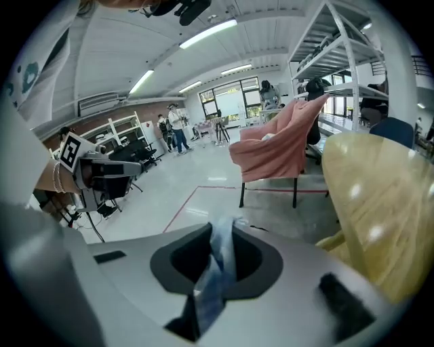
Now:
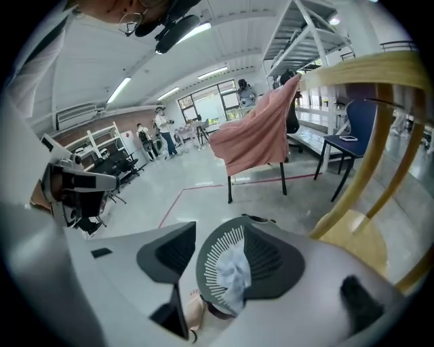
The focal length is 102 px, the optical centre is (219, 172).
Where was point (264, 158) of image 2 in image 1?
[280, 171]
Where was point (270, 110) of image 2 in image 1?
[293, 129]
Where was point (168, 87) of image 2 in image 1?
[190, 80]
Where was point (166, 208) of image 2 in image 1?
[181, 202]
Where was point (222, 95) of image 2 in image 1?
[244, 91]
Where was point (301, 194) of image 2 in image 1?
[309, 209]
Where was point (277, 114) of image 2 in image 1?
[298, 133]
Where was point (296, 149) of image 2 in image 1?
[313, 160]
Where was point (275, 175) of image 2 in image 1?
[288, 186]
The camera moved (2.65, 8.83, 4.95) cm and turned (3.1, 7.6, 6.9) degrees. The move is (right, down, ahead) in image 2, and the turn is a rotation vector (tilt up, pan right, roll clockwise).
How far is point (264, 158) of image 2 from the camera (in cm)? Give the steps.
Same point in image 1: (280, 171)
Lens distortion: too large to triangulate
Estimated depth ≈ 70.4 cm
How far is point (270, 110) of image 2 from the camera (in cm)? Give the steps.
Same point in image 1: (293, 129)
Lens distortion: too large to triangulate
Estimated depth ≈ 48.6 cm
